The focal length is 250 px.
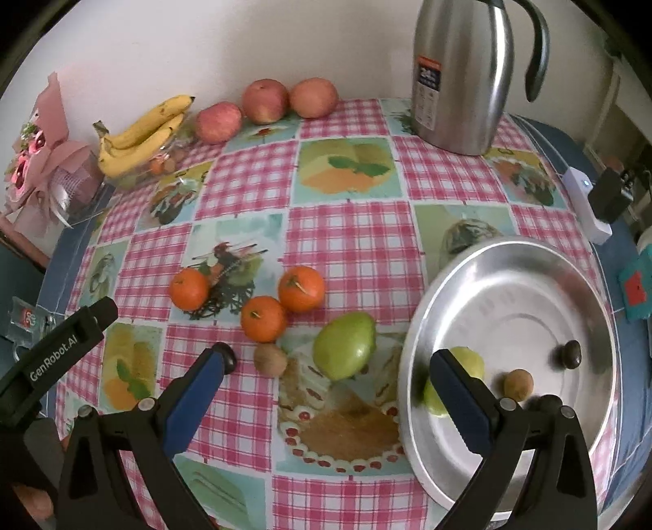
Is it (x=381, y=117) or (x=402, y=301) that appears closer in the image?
(x=402, y=301)

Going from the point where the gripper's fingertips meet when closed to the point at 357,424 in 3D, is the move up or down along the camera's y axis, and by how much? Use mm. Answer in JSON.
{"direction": "down", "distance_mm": 70}

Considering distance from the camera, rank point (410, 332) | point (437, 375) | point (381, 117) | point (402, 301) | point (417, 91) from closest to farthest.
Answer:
point (437, 375) → point (410, 332) → point (402, 301) → point (417, 91) → point (381, 117)

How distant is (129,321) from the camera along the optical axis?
8.93 inches

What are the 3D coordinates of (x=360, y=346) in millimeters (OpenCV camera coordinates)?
(23, 43, 157)

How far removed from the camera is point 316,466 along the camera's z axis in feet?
0.50

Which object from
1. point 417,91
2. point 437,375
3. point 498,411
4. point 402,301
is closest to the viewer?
point 498,411

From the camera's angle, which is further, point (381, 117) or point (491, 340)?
point (381, 117)

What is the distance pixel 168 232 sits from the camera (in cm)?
27.0

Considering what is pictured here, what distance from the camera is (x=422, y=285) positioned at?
7.84 inches

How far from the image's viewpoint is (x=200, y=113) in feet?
0.97

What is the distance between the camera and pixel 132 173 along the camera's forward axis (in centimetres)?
30.9

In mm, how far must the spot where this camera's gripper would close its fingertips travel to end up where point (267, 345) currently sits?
67

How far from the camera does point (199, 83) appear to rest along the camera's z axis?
11.59 inches

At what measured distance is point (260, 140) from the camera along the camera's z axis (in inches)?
12.55

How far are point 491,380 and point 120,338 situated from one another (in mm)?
384

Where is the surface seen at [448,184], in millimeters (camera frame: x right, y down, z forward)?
(136, -105, 236)

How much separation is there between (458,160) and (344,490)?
36.3 cm

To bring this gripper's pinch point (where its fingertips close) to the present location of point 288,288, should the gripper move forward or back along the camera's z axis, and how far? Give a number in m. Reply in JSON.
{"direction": "forward", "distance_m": 0.053}

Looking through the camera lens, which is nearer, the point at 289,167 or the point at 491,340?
the point at 491,340

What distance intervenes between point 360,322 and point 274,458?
127 mm

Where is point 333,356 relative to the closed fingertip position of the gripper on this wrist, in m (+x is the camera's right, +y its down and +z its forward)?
(0.005, 0.012, 0.026)

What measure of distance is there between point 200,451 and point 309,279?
0.18 metres

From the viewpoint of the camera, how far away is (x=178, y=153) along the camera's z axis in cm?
32.2

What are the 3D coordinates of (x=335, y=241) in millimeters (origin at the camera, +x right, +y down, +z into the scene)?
(10, -36, 228)

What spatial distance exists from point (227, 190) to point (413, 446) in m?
0.32

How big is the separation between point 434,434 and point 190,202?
364 millimetres
